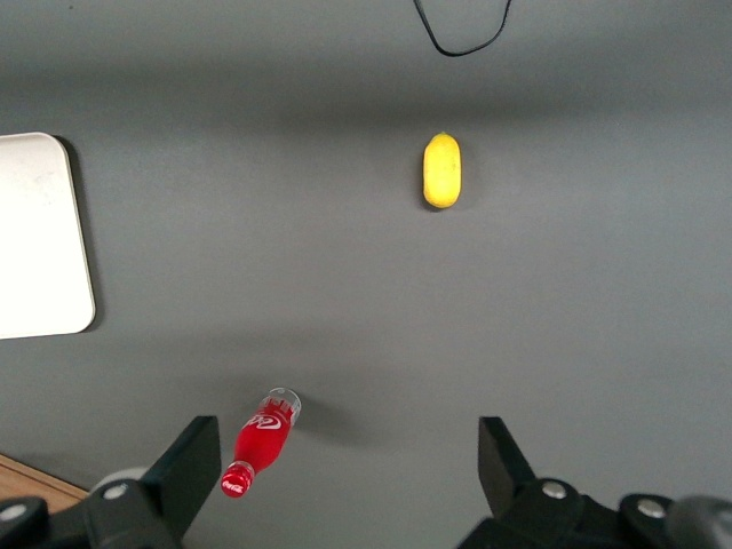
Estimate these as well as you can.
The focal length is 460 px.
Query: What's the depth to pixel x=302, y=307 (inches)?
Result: 23.2 in
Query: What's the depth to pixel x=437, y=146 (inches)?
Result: 20.1 in
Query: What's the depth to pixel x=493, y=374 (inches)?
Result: 23.4 in
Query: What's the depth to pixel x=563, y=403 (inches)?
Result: 23.6 in
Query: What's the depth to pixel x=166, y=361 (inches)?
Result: 23.9 in
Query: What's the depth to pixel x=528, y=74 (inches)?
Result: 21.3 in
